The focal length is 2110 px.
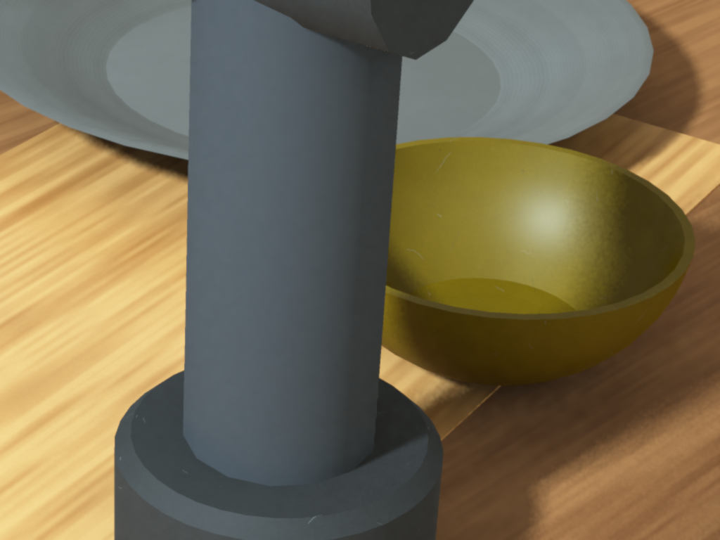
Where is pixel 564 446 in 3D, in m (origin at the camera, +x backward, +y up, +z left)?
(-0.585, -0.049, -0.057)

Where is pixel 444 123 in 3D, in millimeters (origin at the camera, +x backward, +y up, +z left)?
(-755, 52, -30)

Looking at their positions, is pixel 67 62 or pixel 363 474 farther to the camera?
pixel 67 62

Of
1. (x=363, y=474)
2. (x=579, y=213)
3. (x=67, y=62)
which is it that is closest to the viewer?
(x=363, y=474)

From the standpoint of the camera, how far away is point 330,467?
0.501 meters

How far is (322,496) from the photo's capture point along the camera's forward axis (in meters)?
0.496

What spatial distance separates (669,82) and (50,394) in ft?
1.044

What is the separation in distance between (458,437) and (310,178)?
14.7 cm

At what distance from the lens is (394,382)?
0.608 m

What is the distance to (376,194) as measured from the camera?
0.473 m

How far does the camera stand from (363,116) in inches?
18.04

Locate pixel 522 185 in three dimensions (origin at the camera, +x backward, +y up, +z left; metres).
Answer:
(-0.661, 0.027, -0.051)

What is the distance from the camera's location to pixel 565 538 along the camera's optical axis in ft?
1.796

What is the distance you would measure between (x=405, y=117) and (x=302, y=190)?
0.300m

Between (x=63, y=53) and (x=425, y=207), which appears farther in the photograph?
(x=63, y=53)

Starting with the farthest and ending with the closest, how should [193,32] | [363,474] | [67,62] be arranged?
[67,62]
[363,474]
[193,32]

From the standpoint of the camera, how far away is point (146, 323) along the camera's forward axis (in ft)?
2.064

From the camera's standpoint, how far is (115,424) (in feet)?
1.905

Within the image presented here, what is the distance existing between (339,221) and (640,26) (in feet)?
1.151

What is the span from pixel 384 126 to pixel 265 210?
32 mm

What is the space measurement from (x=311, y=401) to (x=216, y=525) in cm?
3.6

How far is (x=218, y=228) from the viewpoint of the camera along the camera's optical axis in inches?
18.60

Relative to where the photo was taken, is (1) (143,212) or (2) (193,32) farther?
(1) (143,212)
